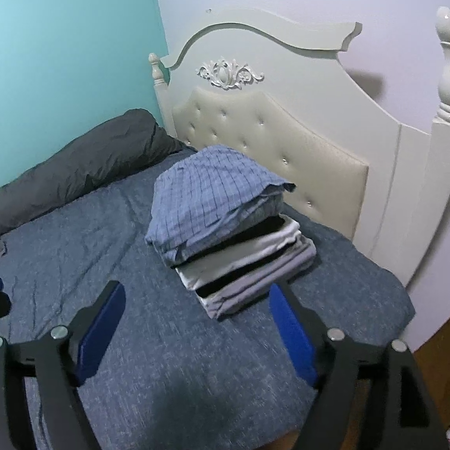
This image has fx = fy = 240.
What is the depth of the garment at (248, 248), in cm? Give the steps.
Real size: about 23.3 cm
Edges: (182, 281), (298, 224)
Size in pixels = sqrt((298 - 182)^2 + (281 - 224)^2) = 129 px
Depth = focal length * real size / size in pixels = 240 * 23.3 / 129 = 43.3 cm
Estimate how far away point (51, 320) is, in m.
0.537
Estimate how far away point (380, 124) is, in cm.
33.3
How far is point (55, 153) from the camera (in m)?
1.123
